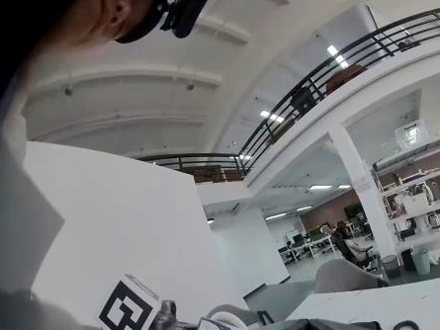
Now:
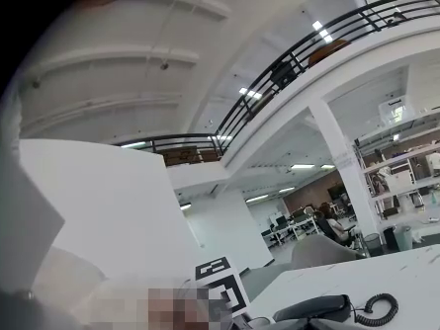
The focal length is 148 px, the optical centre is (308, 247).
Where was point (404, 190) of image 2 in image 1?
[421, 212]
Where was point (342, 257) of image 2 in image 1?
[363, 281]
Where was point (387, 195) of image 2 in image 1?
[404, 217]
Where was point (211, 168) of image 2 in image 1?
[234, 187]
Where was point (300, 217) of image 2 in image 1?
[316, 236]
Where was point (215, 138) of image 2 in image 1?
[238, 159]
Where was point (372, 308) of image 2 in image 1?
out of view
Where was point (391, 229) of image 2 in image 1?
[408, 251]
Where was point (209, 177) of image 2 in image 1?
[232, 195]
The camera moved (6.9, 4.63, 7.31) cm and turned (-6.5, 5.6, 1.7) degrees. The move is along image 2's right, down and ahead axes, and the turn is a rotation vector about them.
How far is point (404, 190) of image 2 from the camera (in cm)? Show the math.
Same point in image 1: (421, 212)
Lens distortion: too large to triangulate
Depth by eye ~ 166.5 cm
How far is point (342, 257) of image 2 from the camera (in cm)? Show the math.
Same point in image 1: (363, 281)
Lens distortion: small
Corrected for the turn = (363, 281) rotated by (6.5, -5.6, -1.7) degrees = (347, 262)
Disparity in x = 347 - 342 = 5 px, too small to triangulate
Depth by eye ~ 96.8 cm
